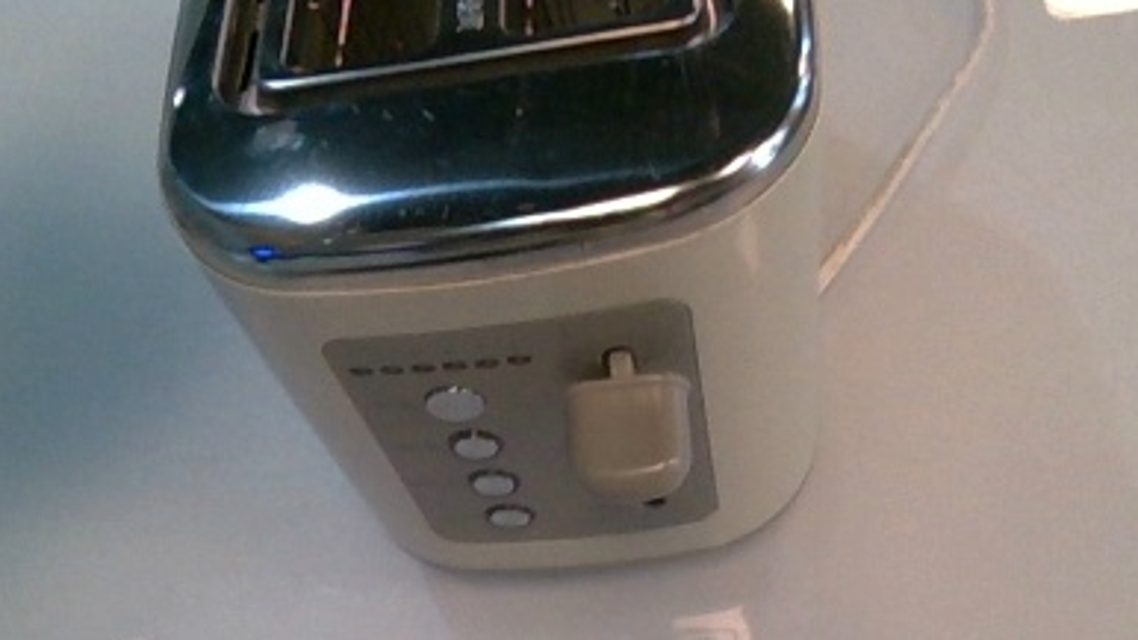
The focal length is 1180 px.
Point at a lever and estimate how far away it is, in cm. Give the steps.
Pixel: (629, 426)
Edges: (623, 348), (636, 498)
Size in pixels = √((636 - 623)² + (498 - 348)²) = 151 px
Physical size ≈ 3.4 cm
Depth = focal length × physical size / size in pixels = 1180 × 3.4 / 151 = 26.6 cm
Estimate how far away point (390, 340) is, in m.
0.258
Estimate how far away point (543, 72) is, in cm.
24.9
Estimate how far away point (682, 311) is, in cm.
25.5
